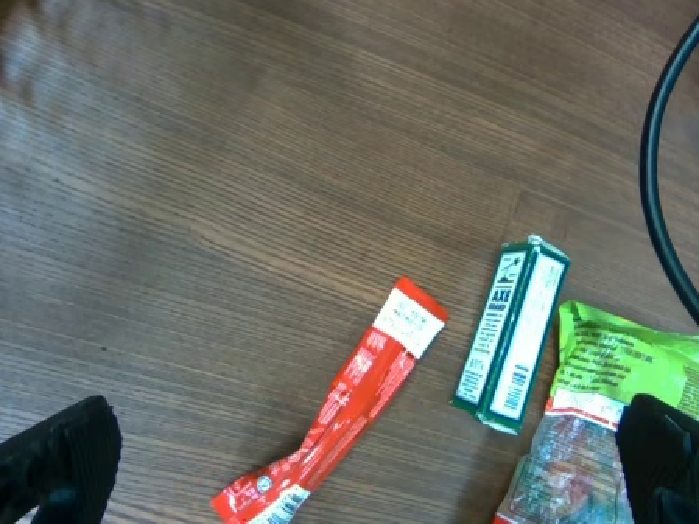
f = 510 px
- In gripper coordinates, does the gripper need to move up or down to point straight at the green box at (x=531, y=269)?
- Down.
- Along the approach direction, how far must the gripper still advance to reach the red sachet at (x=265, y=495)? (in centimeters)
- Approximately 9.0 cm.
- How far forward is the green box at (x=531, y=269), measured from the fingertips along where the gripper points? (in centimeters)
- Approximately 15.7 cm.
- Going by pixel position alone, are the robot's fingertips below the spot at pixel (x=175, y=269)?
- Yes.
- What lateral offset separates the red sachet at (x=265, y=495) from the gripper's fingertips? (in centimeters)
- Left: 4.9 cm.
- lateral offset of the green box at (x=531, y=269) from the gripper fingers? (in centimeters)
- Right: 8.3 cm.
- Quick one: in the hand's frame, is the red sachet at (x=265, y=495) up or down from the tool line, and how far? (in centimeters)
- Down: 13.7 cm.
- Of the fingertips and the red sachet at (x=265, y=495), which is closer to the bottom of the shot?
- The red sachet at (x=265, y=495).
